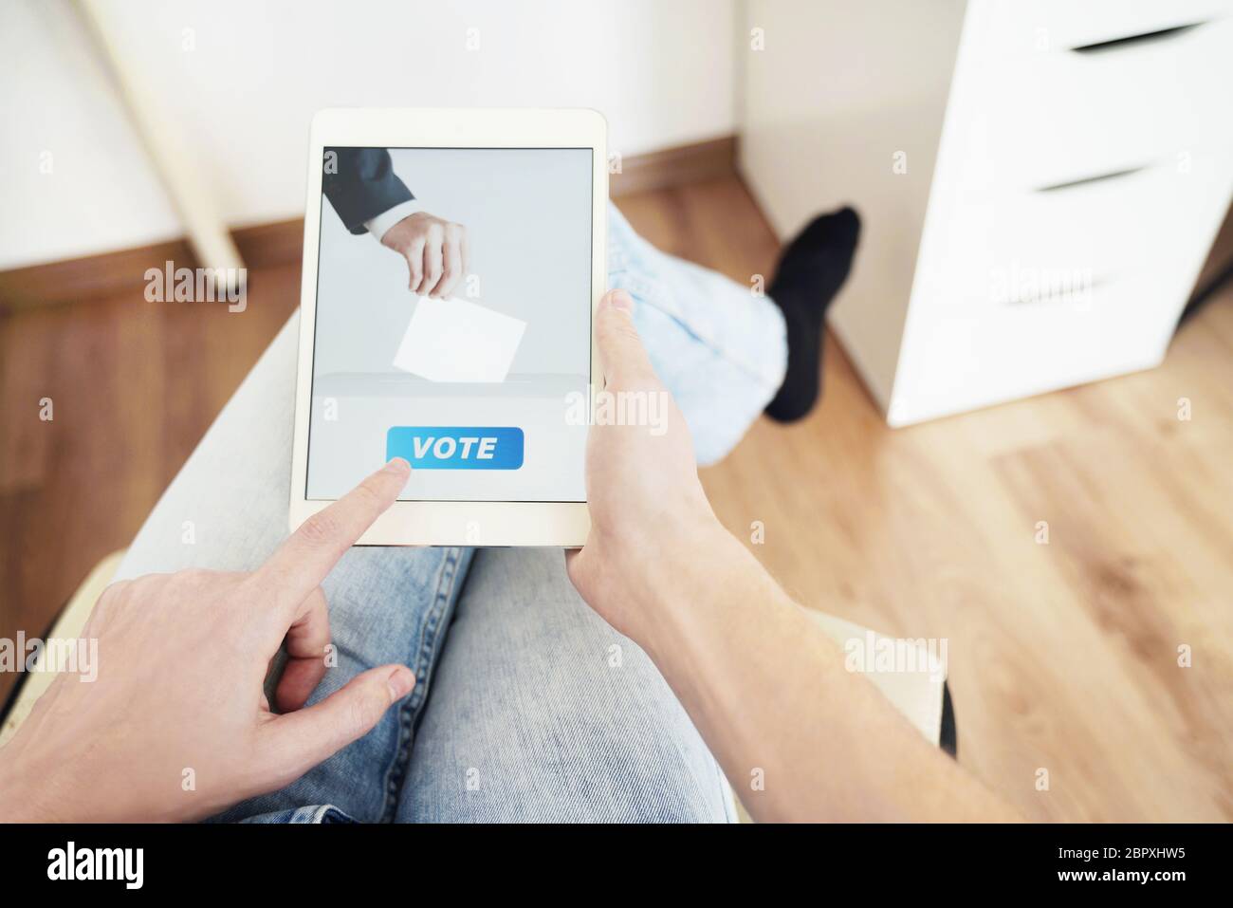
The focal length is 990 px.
Q1. What is the distance between the camera and point (966, 636)? Roughly is fine. Write numbers in words.
A1. sixty-seven centimetres

Q2. What is the distance between the camera and the tablet at (452, 320)? Roughly is fine. Write numbers in words.
A2. forty-five centimetres

Q3. What is the distance between the camera and point (481, 487)? Roughly is fine. Write numbers in words.
A3. forty-four centimetres

Q4. What is the distance between the camera and point (510, 388)? Roughly is fine. Write numbers in words.
A4. forty-five centimetres

Q5. What is the distance between the camera and point (270, 438)? Roughly is fine. Write numbers in words.
A5. forty-nine centimetres

